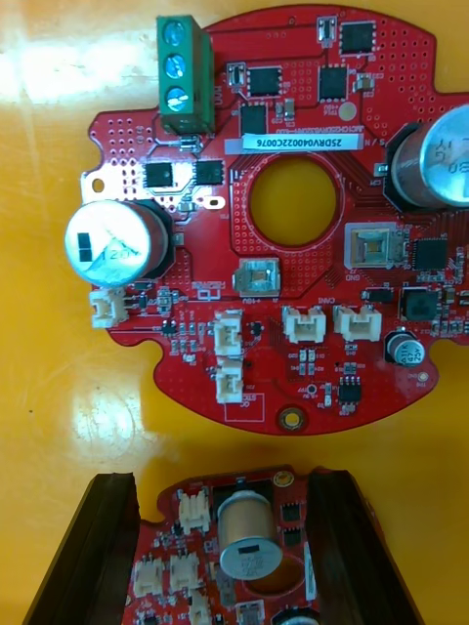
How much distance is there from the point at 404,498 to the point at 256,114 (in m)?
0.115

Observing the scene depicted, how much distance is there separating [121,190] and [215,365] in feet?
0.145

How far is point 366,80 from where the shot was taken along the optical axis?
0.073 m

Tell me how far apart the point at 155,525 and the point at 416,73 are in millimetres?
131

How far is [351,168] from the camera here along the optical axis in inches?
3.09

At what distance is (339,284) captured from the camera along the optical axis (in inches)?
3.27

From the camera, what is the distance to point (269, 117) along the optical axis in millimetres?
77

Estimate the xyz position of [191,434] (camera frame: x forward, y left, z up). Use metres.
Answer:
(0.113, 0.010, -0.039)

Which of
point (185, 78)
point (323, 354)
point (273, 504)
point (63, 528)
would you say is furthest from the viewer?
point (63, 528)

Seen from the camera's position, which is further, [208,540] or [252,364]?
[208,540]

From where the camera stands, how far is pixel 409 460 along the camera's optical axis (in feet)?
0.361

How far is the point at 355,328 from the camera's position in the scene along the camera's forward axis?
79 mm

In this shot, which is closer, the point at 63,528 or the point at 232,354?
the point at 232,354

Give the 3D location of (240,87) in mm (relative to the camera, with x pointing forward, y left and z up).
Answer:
(77, -3, 43)

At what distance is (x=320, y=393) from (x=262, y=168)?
52 millimetres

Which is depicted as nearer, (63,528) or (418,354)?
(418,354)

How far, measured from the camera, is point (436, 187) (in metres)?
0.063

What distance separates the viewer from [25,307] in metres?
0.103

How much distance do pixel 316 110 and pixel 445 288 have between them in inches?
1.80

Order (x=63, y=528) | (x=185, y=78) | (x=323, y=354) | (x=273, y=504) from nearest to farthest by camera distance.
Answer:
(x=185, y=78) < (x=323, y=354) < (x=273, y=504) < (x=63, y=528)

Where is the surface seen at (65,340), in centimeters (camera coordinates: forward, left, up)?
(10.5, 4.4, -1.0)

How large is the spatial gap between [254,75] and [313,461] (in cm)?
10.1

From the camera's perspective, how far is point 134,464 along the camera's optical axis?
0.119 metres
